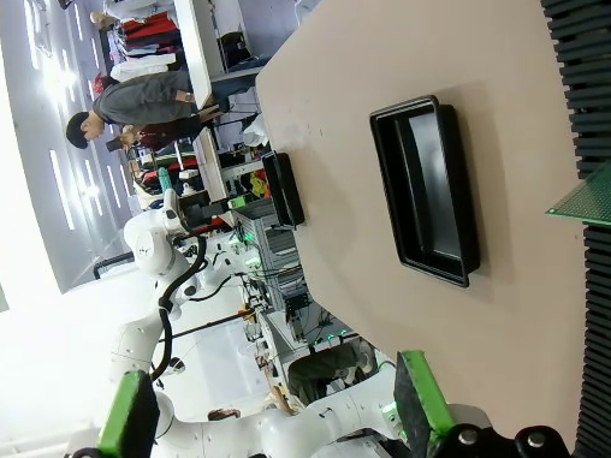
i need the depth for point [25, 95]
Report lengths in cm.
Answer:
About 370.2 cm
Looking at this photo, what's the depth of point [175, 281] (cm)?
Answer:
About 106.3 cm
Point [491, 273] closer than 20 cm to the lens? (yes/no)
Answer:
No
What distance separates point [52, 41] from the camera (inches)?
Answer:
About 183.4 in
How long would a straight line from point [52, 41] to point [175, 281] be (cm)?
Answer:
About 533.8 cm
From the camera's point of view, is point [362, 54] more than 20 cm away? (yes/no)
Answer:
Yes
